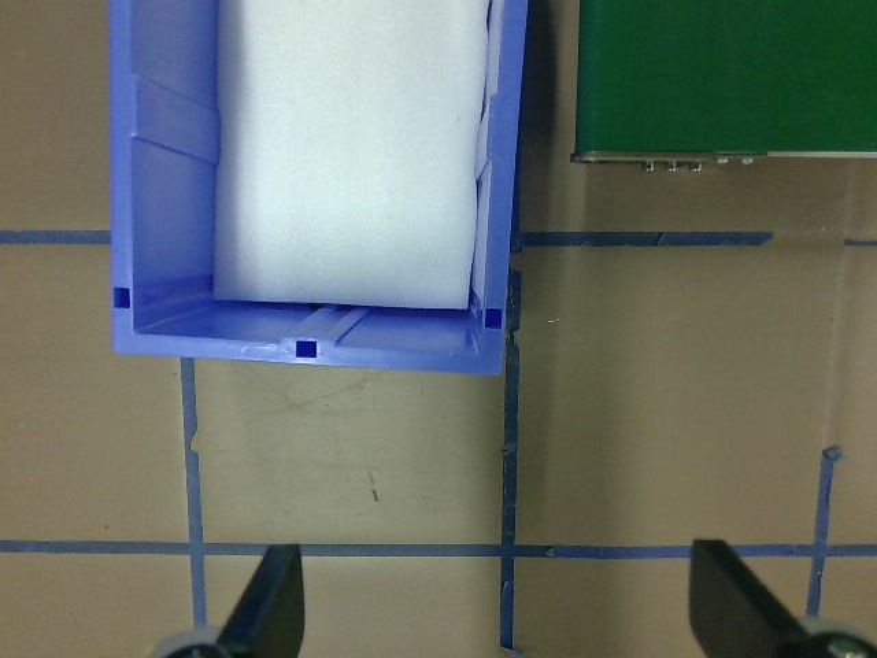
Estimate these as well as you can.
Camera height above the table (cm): 46
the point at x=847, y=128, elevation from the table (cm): 7
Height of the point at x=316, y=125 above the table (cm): 3
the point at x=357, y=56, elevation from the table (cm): 3
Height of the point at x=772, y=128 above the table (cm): 7
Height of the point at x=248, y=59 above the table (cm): 3
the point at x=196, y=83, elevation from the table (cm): 6
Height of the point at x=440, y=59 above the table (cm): 3
